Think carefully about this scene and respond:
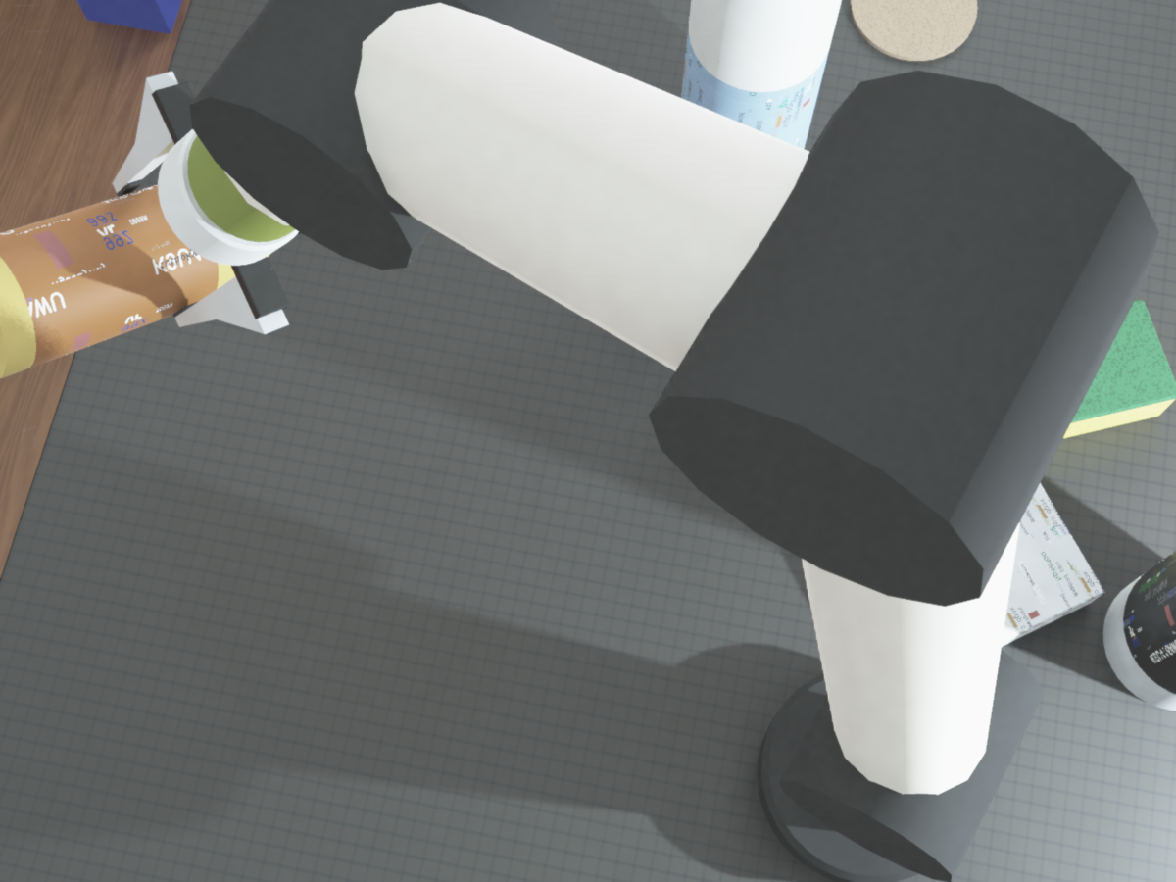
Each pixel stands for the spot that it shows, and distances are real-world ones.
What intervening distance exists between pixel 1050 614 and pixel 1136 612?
2.10 inches

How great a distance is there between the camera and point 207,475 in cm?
103.4

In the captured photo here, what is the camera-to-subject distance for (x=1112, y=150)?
1110mm

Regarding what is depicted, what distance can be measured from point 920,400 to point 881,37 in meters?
0.828

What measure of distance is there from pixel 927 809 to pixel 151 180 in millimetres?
690

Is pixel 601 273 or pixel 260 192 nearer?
pixel 601 273

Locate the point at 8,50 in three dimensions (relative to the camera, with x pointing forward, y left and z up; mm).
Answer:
(2105, 781, 526)

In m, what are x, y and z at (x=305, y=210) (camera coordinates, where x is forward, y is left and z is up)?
(0.605, 0.109, 0.089)

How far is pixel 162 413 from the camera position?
1048 mm

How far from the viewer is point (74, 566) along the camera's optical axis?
101.4 cm

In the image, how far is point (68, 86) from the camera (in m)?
2.087

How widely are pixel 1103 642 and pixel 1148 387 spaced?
0.548 ft

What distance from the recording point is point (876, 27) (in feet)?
3.735

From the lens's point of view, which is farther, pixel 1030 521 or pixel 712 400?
pixel 1030 521

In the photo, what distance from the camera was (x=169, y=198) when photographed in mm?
687

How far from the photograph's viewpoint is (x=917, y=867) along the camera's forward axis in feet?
2.649

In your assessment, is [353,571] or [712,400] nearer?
[712,400]
